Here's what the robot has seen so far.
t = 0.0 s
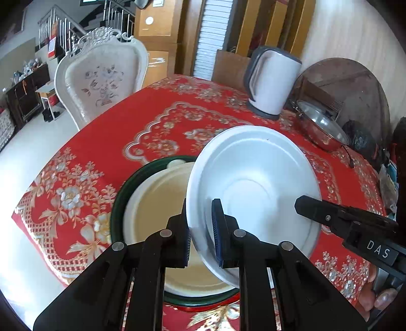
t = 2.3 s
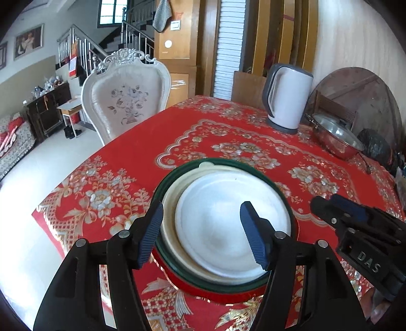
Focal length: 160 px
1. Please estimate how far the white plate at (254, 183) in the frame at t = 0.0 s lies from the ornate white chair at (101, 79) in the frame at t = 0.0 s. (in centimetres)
77.9
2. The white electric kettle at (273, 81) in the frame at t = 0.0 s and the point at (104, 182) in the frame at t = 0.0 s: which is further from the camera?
white electric kettle at (273, 81) in the frame at t = 0.0 s
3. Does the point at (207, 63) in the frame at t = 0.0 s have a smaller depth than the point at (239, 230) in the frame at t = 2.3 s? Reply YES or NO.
NO
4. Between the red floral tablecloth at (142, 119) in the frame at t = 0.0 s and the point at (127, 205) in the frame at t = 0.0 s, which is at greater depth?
red floral tablecloth at (142, 119) in the frame at t = 0.0 s
